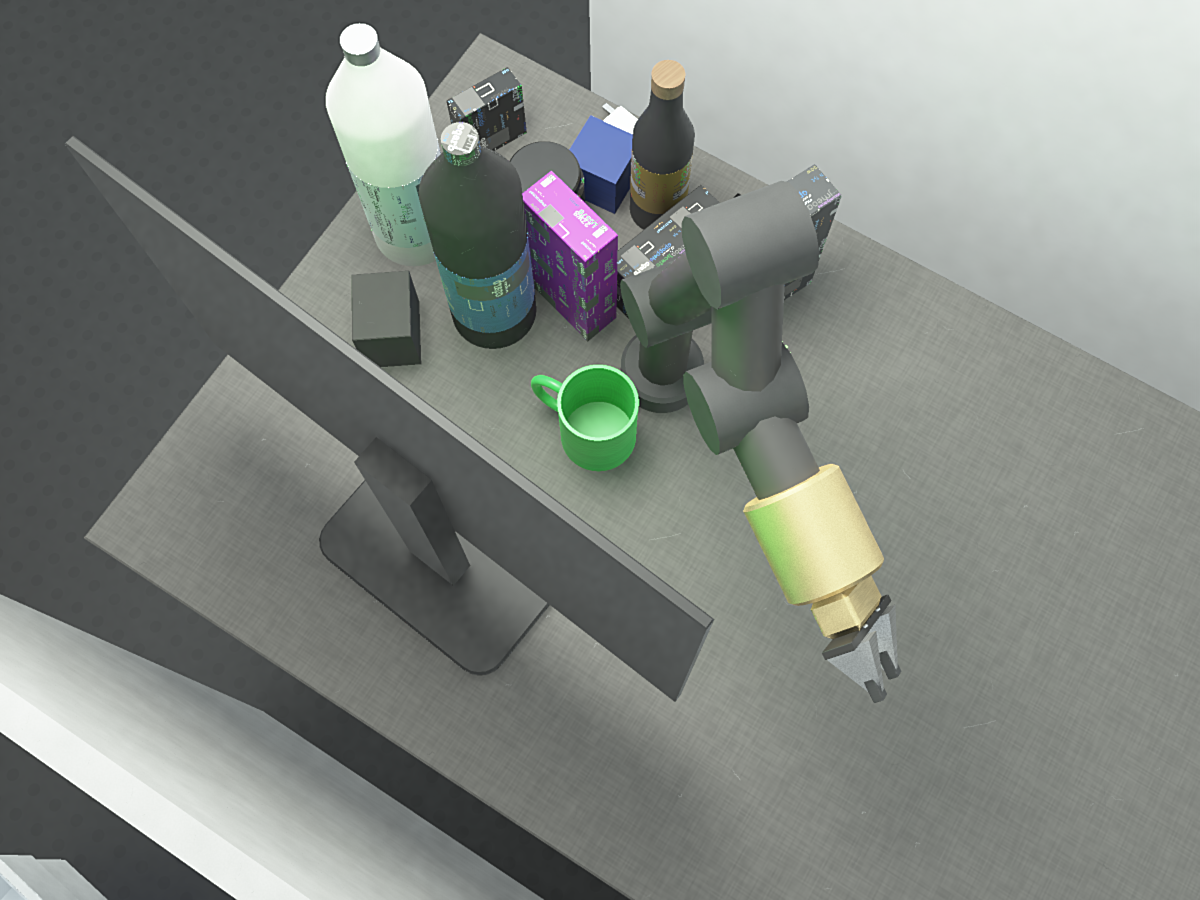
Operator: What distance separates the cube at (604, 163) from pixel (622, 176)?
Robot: 0.02 metres
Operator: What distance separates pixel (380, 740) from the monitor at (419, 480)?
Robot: 1.17 metres
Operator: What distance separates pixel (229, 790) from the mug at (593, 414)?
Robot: 0.53 metres
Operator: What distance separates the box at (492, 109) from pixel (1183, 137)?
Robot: 0.72 metres
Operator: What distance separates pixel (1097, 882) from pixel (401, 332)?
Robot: 0.81 metres
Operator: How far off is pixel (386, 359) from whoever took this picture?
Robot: 1.20 metres
